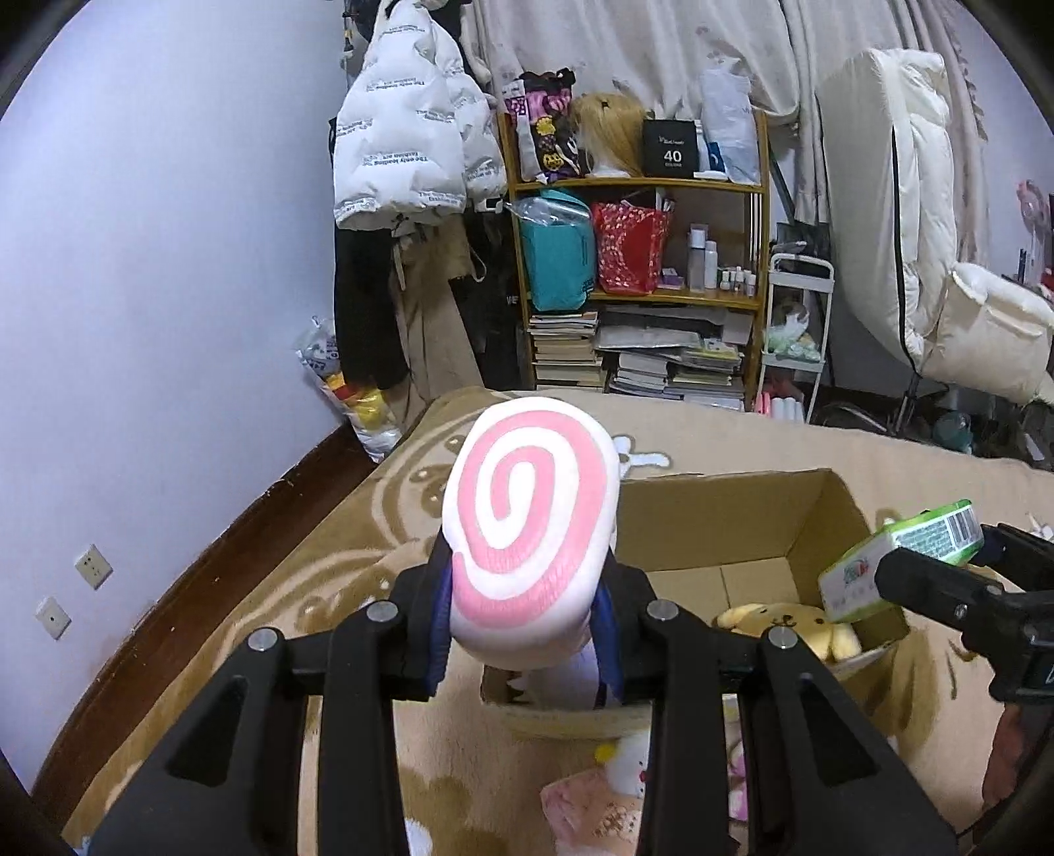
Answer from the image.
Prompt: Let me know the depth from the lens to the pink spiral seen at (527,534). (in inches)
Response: 3.9 inches

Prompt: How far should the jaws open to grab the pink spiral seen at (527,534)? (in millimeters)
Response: 46 millimeters

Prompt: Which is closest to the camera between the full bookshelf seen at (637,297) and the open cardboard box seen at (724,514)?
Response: the open cardboard box

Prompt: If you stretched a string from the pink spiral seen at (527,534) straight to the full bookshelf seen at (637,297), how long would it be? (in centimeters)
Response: 105.2 centimeters

